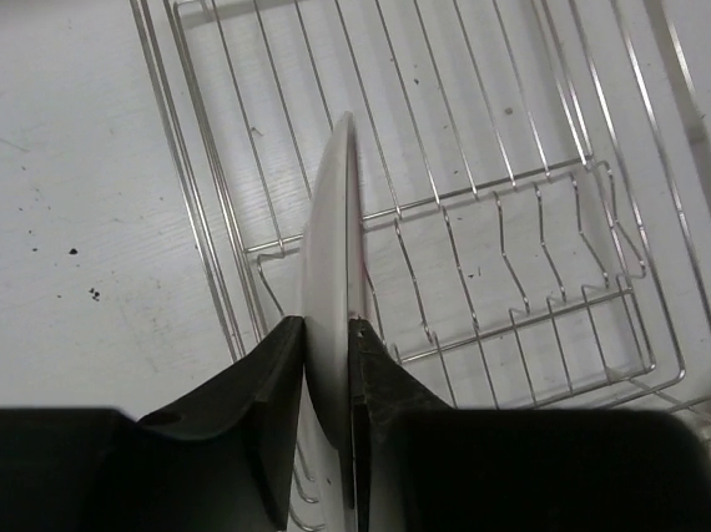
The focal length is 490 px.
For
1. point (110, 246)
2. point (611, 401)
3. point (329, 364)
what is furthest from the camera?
point (611, 401)

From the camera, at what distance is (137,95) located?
1.218 feet

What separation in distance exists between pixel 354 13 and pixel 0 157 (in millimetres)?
294

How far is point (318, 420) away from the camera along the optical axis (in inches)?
5.14

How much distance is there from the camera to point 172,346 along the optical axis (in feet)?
1.194

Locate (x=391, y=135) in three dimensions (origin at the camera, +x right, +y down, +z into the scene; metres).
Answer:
(0.028, -0.104, 0.392)

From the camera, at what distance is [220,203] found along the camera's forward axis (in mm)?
374

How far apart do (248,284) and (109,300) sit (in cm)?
10.5

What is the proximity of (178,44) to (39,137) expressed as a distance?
5.00 inches

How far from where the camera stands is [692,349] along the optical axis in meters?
0.412

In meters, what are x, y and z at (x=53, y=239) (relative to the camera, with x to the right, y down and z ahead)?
(-0.226, -0.020, 0.358)

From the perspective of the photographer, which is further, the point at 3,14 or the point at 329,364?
the point at 3,14

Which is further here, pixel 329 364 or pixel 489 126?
pixel 489 126

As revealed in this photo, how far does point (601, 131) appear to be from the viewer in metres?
0.413

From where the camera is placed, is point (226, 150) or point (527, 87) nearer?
point (226, 150)

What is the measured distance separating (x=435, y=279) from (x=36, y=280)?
30.2 centimetres

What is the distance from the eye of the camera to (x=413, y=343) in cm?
38.5

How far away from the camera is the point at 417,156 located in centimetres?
39.4

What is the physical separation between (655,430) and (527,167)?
401 mm

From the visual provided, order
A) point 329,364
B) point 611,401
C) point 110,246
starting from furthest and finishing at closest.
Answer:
point 611,401 > point 110,246 > point 329,364

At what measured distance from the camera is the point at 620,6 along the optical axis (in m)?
0.421

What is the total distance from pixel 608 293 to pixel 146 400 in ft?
1.237

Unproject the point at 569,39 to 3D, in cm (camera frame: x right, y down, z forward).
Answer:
(17.9, -19.0, 41.4)
